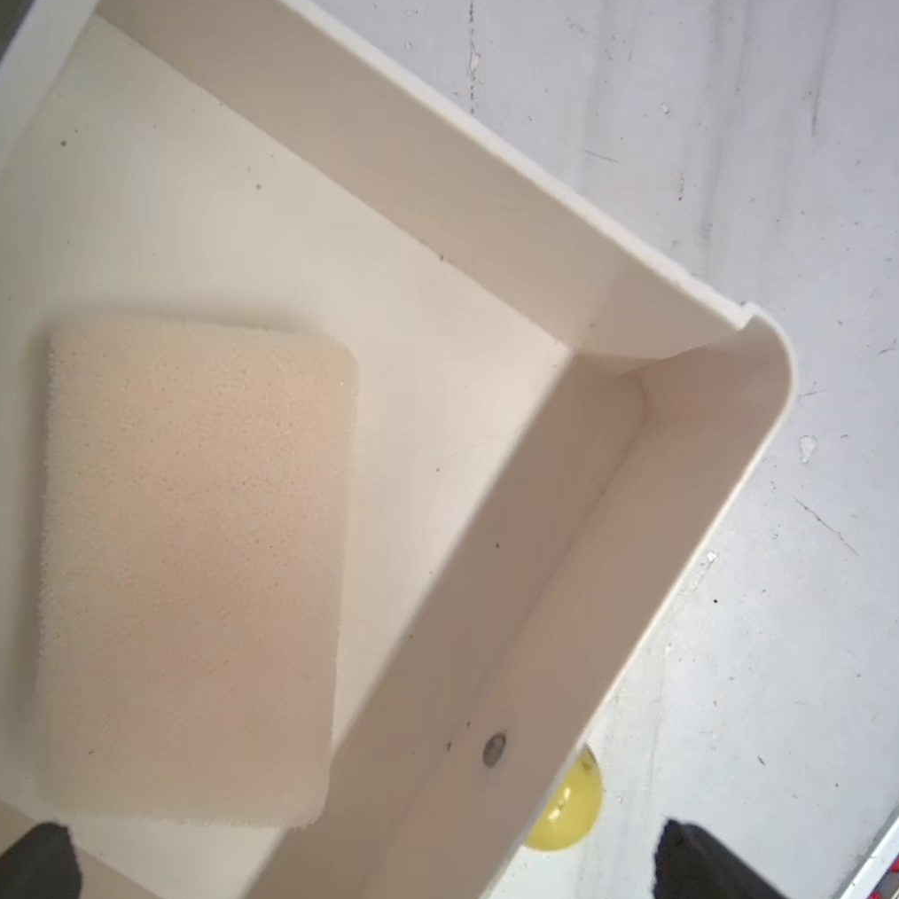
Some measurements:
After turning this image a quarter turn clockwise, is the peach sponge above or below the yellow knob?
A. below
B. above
B
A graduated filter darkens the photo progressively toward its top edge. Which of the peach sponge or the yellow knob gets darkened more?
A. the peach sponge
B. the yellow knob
A
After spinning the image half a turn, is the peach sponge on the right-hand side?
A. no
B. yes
B
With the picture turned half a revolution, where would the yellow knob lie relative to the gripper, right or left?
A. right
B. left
B
